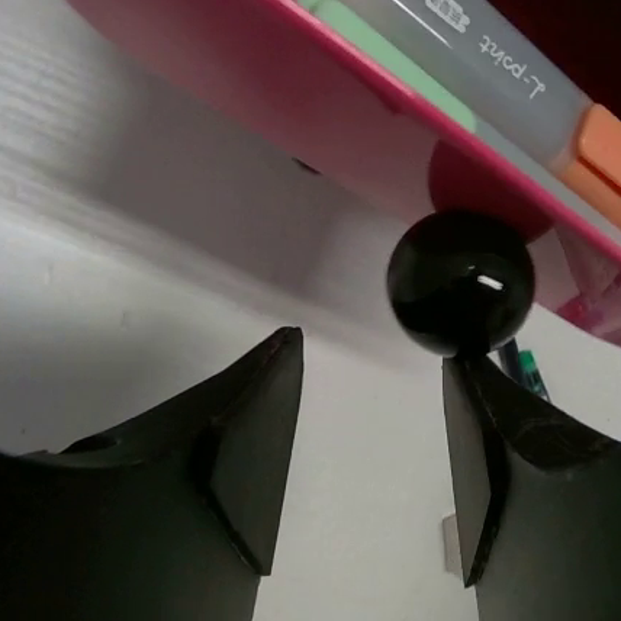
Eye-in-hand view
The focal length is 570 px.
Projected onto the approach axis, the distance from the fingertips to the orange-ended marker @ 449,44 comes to 3.0 centimeters.
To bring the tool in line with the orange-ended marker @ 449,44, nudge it right.
